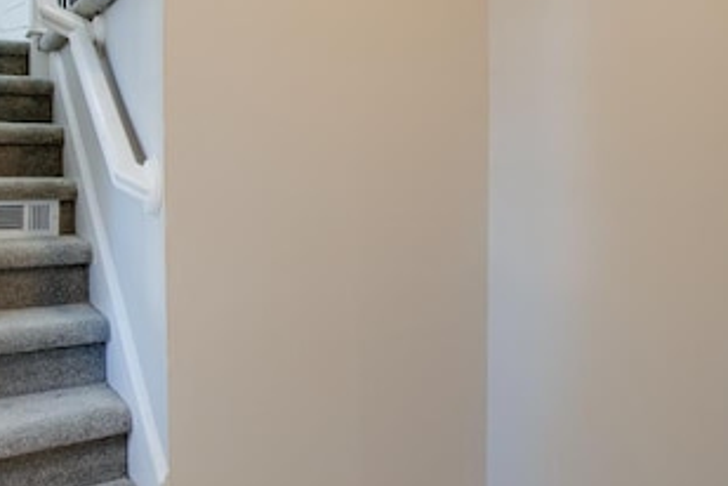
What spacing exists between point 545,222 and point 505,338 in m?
0.40

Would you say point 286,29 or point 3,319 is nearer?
point 286,29

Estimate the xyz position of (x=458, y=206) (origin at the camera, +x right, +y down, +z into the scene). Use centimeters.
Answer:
(29, -12, 201)

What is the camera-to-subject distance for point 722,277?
1439mm

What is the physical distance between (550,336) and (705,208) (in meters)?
0.60

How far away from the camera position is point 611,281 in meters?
1.69

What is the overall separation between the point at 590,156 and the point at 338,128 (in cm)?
67

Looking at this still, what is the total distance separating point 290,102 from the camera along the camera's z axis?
1.69 m

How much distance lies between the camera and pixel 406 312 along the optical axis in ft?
6.42

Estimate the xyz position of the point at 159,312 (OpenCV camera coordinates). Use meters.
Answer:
(-0.47, 0.15, 1.62)

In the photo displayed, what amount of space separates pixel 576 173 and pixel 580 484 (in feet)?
2.72

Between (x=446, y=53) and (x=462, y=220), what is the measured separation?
0.51m

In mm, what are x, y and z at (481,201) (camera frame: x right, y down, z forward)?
(368, -134, 2049)

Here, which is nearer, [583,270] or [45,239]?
[583,270]

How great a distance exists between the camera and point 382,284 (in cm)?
190

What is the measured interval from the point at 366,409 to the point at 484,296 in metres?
0.50

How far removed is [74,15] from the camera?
208 cm

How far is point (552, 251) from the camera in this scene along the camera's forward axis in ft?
6.09

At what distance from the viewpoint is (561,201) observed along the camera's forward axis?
1.81 metres

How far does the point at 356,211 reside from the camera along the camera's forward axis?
6.02ft

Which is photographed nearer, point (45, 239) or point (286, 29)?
point (286, 29)
